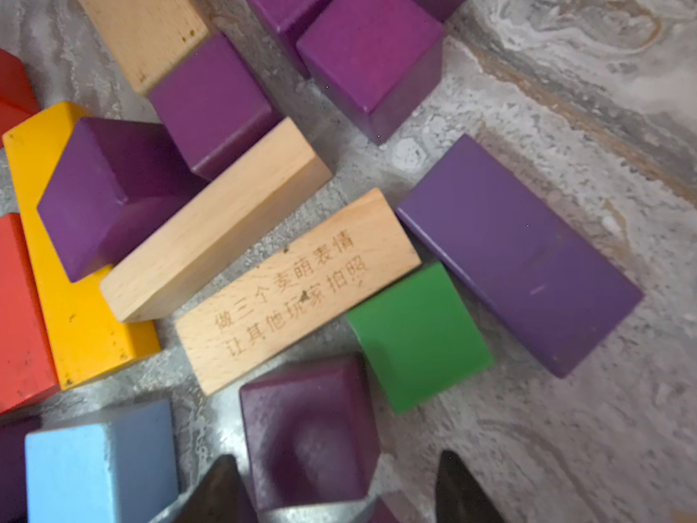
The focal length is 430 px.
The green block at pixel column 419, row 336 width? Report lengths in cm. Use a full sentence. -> From the image, the width of the green block at pixel column 419, row 336 is estimated at 3.0 centimetres.
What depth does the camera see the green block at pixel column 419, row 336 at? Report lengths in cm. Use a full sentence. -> The depth of the green block at pixel column 419, row 336 is 11.8 centimetres.
